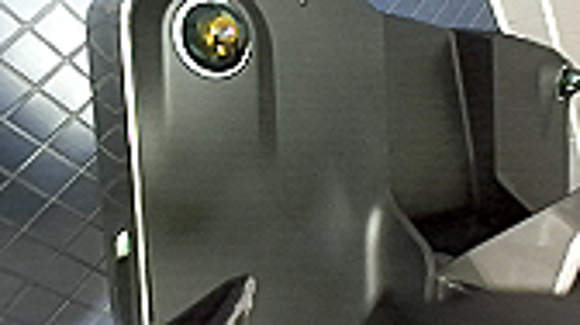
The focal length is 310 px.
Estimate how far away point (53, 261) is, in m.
0.44
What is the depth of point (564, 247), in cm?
21.4
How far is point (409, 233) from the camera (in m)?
0.28
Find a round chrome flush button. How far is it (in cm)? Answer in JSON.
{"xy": [208, 25], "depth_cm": 19.9}
